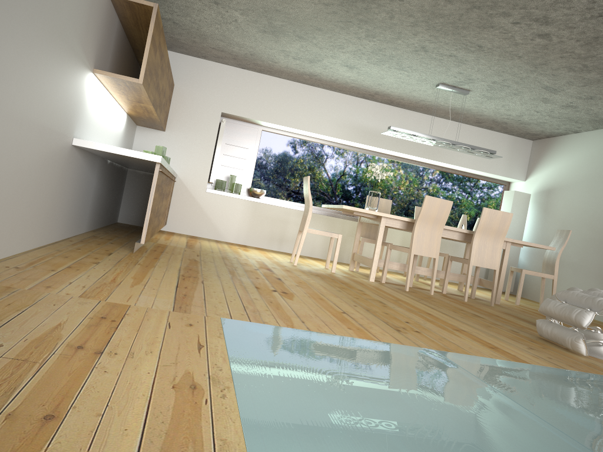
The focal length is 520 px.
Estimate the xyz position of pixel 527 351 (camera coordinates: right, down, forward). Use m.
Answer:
(1.38, 0.86, 3.18)

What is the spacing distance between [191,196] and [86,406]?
6170 millimetres

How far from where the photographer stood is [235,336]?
2165mm

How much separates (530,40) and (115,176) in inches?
183

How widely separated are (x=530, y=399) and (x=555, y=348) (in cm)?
168

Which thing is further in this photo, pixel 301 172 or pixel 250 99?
pixel 301 172

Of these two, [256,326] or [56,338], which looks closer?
[56,338]

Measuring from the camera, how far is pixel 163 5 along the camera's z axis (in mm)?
5479

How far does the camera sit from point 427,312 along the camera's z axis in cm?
409

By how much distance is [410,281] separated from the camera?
5.94 meters

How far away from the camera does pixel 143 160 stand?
4.13m

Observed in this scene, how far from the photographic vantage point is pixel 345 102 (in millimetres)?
7694

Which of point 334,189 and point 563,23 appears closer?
point 563,23

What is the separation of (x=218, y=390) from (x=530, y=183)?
7.73m

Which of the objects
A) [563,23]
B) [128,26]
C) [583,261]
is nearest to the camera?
[563,23]

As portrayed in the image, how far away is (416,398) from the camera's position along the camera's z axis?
1808 mm

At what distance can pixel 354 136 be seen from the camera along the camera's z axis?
305 inches

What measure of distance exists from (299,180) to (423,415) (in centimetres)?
650

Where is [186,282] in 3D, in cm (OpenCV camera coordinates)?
(-73, 45, 329)

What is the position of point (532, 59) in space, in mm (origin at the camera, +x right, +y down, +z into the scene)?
(2208, -1445, 4986)

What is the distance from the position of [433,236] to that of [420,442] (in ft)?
14.1

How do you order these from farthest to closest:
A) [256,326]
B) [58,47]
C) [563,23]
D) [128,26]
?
[128,26]
[563,23]
[58,47]
[256,326]

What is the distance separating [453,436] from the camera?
151 cm
